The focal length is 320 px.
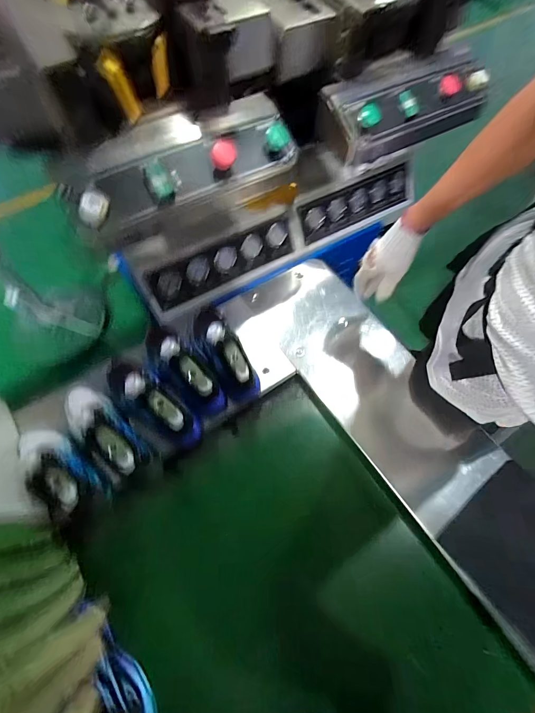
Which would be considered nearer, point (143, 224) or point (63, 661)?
point (63, 661)

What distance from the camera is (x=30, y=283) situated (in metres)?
1.252

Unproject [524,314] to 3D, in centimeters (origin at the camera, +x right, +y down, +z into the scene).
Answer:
(30.5, -4.7, 37.1)

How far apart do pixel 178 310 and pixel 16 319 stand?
2.750ft

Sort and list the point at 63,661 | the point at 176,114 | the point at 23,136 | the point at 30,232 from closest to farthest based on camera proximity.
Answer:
the point at 63,661 < the point at 176,114 < the point at 23,136 < the point at 30,232

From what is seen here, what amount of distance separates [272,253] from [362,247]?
0.352 m

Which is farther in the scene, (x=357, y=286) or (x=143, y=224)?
(x=357, y=286)

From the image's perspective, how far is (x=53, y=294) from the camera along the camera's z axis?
1304 mm

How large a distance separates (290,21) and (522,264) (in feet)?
2.161

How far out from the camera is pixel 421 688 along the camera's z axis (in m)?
0.453

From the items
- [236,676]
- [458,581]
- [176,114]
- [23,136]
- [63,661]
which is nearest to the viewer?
[63,661]

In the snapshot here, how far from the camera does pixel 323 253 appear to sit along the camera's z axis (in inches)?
39.87

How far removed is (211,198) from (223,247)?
0.254 metres

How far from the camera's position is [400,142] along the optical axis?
0.747m

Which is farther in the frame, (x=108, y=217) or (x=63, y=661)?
(x=108, y=217)

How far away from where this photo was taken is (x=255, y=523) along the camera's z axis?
2.216ft

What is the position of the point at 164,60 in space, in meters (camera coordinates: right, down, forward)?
(-0.176, -0.507, 0.596)

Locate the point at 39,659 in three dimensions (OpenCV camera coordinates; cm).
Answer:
(-28.0, 37.6, 37.7)

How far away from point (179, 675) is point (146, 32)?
41.36 inches

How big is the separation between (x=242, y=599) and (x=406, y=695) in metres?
0.299

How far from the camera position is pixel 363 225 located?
1033mm

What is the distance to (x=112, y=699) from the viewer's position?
0.406 metres

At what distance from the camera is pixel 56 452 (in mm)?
547
